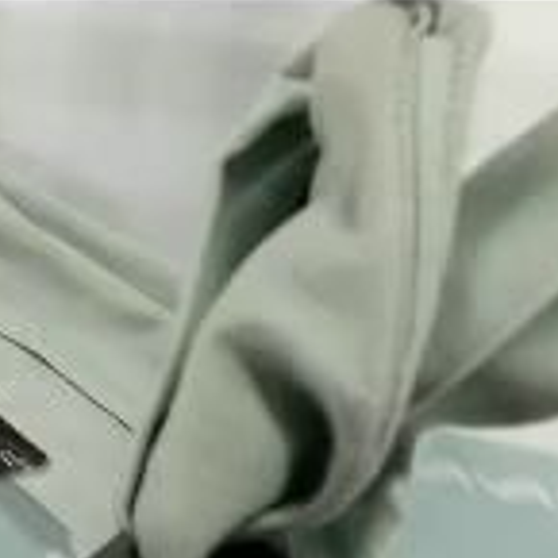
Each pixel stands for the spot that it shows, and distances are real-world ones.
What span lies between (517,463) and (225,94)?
0.226m

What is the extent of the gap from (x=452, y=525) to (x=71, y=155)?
264mm

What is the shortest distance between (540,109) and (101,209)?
0.212 metres

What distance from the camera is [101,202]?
0.451 meters

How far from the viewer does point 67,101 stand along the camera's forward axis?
0.463 metres

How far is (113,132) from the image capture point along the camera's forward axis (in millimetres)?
456

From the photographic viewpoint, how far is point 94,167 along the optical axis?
17.93 inches

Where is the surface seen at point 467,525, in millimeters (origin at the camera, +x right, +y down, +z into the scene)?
(88, 115, 415)

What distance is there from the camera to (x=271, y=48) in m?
0.447

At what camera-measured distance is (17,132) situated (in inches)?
18.33

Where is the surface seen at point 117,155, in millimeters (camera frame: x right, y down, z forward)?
(-83, -63, 454)

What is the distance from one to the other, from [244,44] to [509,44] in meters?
0.123

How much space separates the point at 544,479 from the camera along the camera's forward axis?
16.25 inches

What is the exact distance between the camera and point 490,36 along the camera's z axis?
17.10 inches

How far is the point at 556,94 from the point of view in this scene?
0.423 m

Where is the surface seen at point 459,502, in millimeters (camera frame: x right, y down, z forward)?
(84, 104, 416)

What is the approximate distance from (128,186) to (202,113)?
0.052 metres
